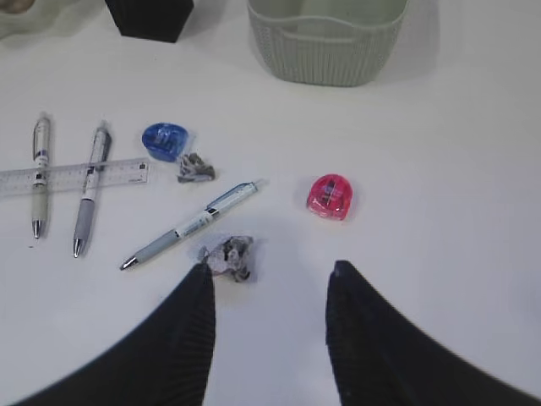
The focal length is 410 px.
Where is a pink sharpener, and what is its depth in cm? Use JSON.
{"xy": [330, 197], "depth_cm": 36.5}
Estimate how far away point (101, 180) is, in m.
0.398
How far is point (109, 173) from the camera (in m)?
0.401
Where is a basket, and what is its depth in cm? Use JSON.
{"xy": [325, 38], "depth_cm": 37.8}
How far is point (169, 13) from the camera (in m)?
0.477
